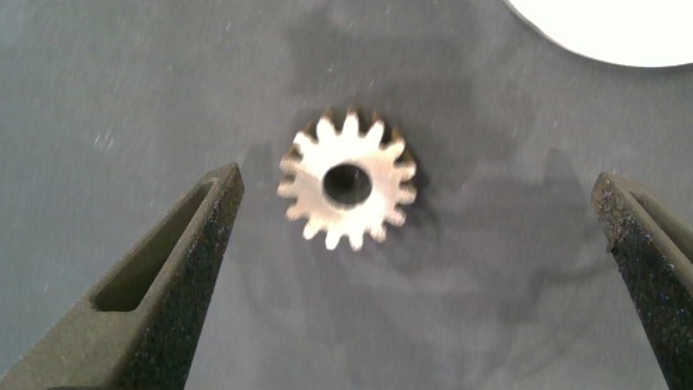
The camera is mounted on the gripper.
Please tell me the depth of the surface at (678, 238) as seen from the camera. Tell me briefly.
Measured from the camera, the surface at (678, 238) is 9.0cm away.

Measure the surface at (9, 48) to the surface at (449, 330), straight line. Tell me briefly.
distance from the surface at (9, 48) to the surface at (449, 330) is roughly 18.5cm

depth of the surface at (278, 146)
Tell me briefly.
The surface at (278, 146) appears at a camera distance of 16.1cm.

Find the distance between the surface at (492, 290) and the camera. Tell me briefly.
From where the picture was taken, the surface at (492, 290) is about 17.8cm away.

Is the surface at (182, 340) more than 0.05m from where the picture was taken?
yep

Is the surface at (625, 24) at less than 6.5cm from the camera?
nope

